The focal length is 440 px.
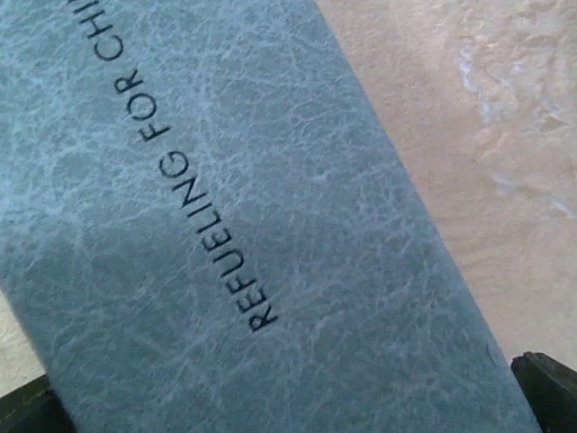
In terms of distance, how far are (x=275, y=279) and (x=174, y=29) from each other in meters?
0.043

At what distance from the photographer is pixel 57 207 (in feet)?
0.227

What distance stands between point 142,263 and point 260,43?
0.040 m

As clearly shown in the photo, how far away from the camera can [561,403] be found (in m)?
0.074

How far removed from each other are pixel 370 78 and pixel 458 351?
0.067 meters

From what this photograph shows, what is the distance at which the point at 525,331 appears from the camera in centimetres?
10.6

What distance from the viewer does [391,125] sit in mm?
107

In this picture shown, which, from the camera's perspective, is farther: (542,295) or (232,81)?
(542,295)

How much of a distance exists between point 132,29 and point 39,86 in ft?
0.055

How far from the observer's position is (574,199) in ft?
0.355

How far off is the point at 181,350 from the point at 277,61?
0.161 feet

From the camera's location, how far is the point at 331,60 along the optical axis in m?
0.074

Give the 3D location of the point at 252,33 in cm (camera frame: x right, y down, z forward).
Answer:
(-0.6, -3.0, 7.3)

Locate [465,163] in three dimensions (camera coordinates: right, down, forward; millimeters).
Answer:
(44, -13, 107)

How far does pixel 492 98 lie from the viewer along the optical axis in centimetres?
10.9

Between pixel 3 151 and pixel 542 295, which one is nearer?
pixel 3 151

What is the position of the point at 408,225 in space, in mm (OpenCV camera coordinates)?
(20, 2, 73)

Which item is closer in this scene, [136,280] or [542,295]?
[136,280]

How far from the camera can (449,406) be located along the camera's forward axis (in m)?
0.071

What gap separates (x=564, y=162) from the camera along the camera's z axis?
109mm

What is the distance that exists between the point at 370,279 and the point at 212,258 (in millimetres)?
26
